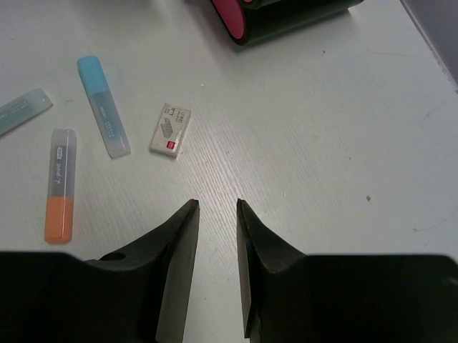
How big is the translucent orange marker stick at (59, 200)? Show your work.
True size: about 11.8 cm
Edges: (57, 242), (63, 129)
Apparent size = sqrt((63 - 57)^2 + (242 - 129)^2) = 113 px
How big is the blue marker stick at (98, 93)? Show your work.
True size: about 11.9 cm
Edges: (85, 56), (121, 156)
Apparent size = sqrt((121 - 85)^2 + (156 - 56)^2) = 106 px
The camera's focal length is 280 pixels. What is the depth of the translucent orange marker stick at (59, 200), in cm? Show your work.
Distance from the camera = focal length * true size / apparent size = 280 * 11.8 / 113 = 29.2 cm
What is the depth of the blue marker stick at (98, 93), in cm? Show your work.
Distance from the camera = focal length * true size / apparent size = 280 * 11.9 / 106 = 31.4 cm
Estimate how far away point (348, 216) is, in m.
0.342
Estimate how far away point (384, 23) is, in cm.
41.6
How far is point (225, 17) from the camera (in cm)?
33.6
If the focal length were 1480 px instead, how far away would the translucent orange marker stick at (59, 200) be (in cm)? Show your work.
Distance from the camera = focal length * true size / apparent size = 1480 * 11.8 / 113 = 154.5 cm
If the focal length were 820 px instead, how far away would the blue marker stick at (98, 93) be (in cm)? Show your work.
Distance from the camera = focal length * true size / apparent size = 820 * 11.9 / 106 = 92.1 cm
